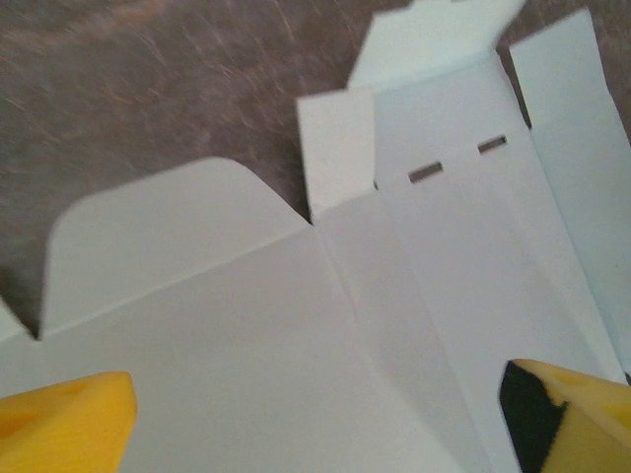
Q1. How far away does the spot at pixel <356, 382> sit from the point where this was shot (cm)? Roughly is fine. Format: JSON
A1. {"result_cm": 16}

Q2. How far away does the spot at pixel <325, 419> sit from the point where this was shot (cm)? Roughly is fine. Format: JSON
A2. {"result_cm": 16}

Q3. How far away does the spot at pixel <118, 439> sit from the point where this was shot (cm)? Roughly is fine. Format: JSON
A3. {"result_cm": 9}

